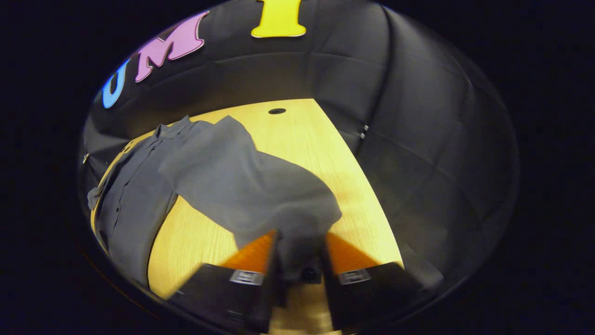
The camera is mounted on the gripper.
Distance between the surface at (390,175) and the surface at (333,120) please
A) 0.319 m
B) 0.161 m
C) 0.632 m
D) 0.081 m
A

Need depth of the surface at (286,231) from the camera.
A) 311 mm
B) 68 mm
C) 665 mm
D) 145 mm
D

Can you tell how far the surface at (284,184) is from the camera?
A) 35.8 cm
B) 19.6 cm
B

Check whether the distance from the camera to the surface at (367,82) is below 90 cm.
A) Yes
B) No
A

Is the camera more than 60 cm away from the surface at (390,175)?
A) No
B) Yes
A

